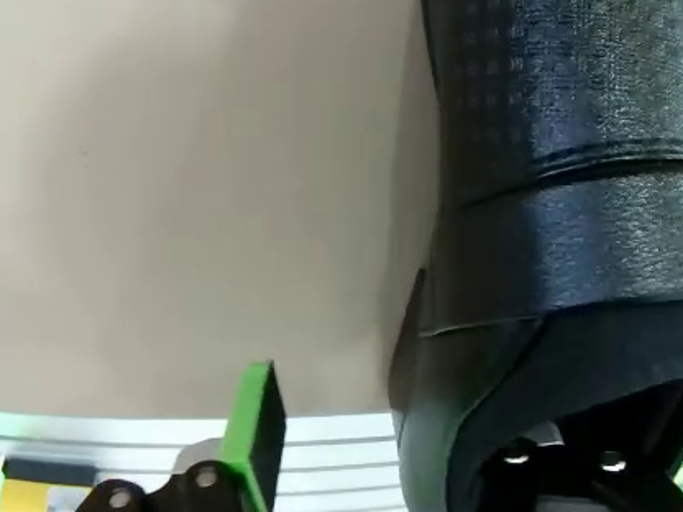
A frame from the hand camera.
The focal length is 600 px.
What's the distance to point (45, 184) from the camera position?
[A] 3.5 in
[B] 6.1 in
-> [B] 6.1 in
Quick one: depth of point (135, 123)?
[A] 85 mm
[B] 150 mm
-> [B] 150 mm
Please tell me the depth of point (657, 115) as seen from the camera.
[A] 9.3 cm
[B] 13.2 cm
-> [A] 9.3 cm
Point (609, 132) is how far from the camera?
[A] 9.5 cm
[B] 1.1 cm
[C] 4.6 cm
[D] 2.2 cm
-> [A] 9.5 cm
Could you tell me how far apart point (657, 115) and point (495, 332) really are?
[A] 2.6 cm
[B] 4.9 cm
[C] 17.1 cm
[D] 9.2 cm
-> [B] 4.9 cm
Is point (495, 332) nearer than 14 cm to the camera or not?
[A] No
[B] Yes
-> [B] Yes
